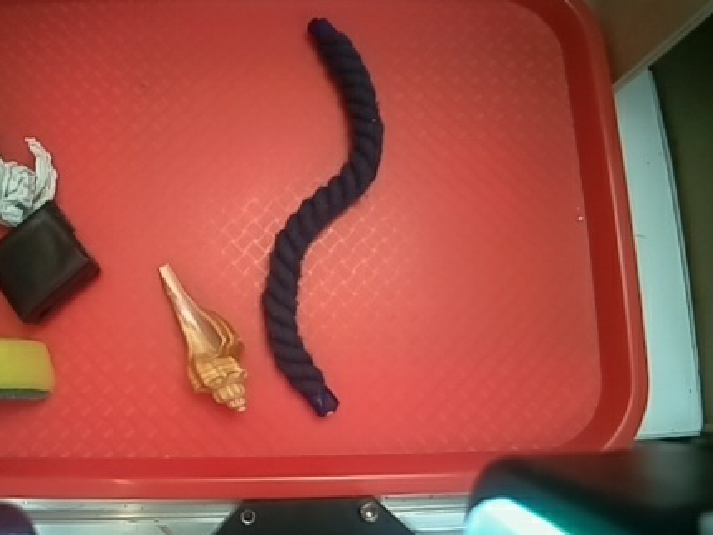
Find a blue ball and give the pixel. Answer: Can't see any blue ball
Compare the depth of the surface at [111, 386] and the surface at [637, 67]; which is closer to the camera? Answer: The surface at [111, 386]
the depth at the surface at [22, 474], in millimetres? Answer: 237 millimeters
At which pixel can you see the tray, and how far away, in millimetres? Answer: [493, 395], 297 millimeters
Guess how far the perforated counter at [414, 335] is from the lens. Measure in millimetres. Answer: Perforated counter not found
